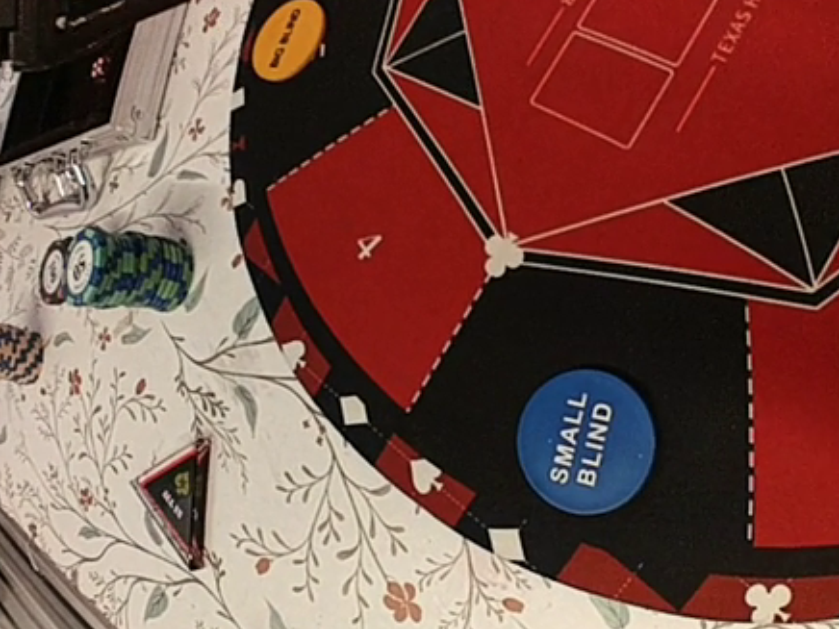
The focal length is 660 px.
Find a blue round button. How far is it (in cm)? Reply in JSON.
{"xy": [584, 427], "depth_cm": 21.3}
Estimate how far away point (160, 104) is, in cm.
36.7
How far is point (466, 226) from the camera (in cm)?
24.6
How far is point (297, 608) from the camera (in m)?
0.28
